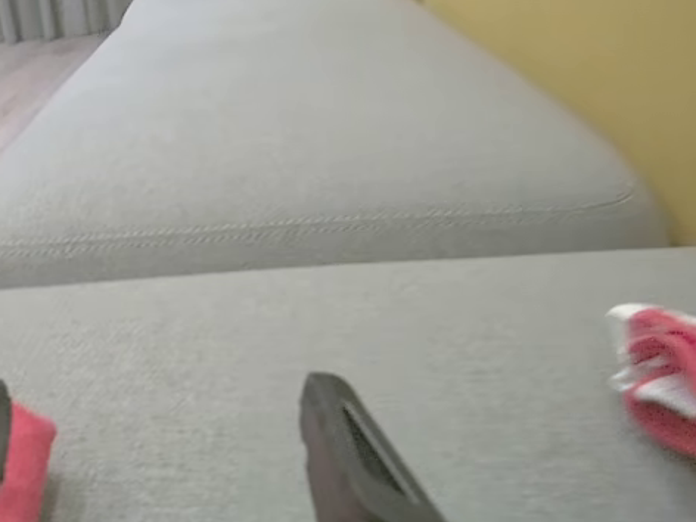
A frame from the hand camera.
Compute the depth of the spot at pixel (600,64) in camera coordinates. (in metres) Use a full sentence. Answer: The spot at pixel (600,64) appears at a camera distance of 0.74 m.
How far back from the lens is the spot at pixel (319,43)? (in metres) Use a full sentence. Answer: The camera sees the spot at pixel (319,43) at a depth of 0.90 m.
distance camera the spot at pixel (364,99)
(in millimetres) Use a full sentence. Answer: The camera sees the spot at pixel (364,99) at a depth of 688 mm.
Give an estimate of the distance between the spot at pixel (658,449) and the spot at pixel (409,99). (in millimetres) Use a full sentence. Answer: Going straight from the spot at pixel (658,449) to the spot at pixel (409,99) covers 488 mm.
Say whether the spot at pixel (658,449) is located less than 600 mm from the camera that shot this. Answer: yes
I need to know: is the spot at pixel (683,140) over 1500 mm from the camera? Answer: no
